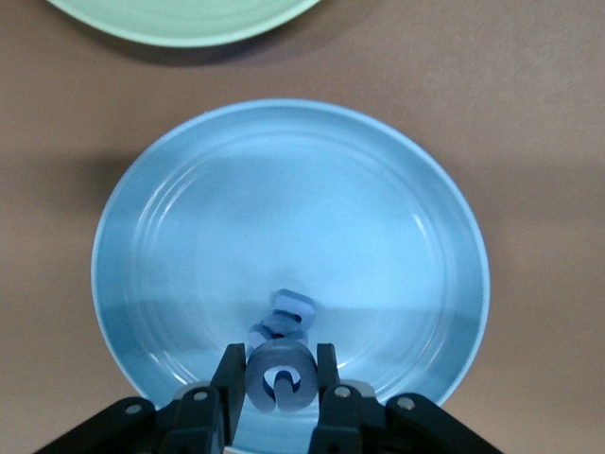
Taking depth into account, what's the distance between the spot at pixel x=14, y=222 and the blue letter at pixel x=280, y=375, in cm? 17.6 cm.
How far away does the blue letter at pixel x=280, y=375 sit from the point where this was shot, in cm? 14.8 cm.
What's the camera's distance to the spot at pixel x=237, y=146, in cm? 17.6 cm.
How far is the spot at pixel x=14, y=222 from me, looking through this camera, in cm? 20.5 cm.
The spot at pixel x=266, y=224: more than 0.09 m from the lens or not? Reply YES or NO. YES.
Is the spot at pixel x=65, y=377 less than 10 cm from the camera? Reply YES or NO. NO.
